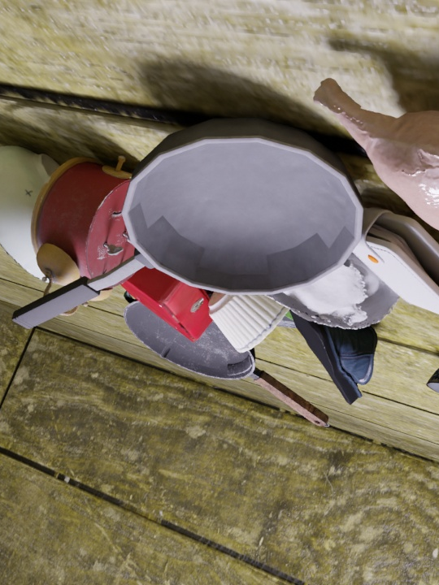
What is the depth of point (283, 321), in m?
1.026
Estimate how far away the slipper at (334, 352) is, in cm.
99.1
